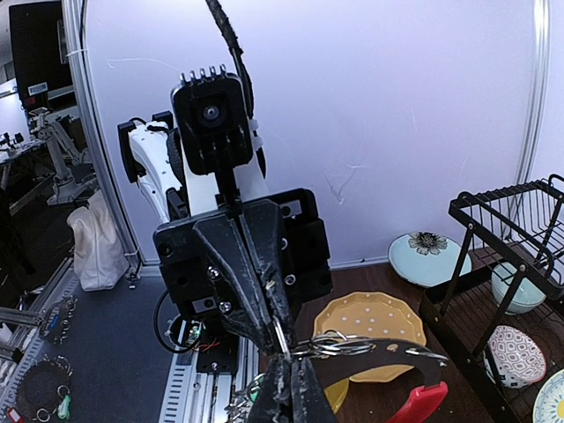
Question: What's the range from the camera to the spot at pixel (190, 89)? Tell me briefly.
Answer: I'd say 128mm.

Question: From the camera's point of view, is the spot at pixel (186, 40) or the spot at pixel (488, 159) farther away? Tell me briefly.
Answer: the spot at pixel (488, 159)

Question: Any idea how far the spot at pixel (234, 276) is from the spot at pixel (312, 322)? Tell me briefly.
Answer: They're about 451mm apart.

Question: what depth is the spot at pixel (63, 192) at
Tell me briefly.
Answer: 996mm.

